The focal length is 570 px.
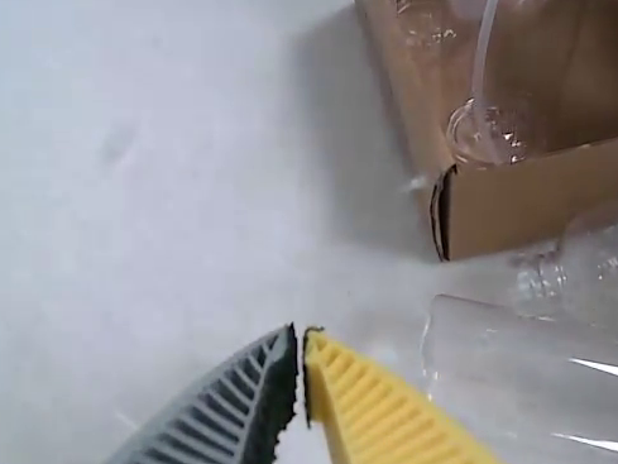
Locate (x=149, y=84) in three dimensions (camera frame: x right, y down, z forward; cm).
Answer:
(-9.2, -8.6, 33.7)

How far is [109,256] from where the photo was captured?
0.276 meters

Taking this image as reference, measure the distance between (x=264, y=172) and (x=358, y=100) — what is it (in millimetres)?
60

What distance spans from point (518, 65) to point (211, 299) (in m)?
0.182

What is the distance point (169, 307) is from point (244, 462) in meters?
0.163

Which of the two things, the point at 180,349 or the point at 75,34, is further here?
the point at 75,34

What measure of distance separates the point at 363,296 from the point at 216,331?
2.44 inches

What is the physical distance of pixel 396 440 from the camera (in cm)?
9.6

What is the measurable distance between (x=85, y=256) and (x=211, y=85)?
0.384 ft

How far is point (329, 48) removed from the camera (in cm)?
31.4

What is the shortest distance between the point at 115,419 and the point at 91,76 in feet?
0.713

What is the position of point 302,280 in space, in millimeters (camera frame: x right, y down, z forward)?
(-3, 21, 249)

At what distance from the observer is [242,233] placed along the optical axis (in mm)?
267

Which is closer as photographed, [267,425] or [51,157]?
[267,425]

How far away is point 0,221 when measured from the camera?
0.303 meters

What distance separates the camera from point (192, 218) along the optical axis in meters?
0.277

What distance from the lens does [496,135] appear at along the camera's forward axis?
25.2 centimetres

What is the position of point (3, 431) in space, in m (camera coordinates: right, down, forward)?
(-0.125, 0.082, 0.240)

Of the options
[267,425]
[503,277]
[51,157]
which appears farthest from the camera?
[51,157]

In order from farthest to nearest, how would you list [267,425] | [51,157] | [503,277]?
1. [51,157]
2. [503,277]
3. [267,425]

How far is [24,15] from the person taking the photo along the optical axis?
39.9 centimetres

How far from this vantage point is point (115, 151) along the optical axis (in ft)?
1.027

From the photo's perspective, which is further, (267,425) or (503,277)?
(503,277)
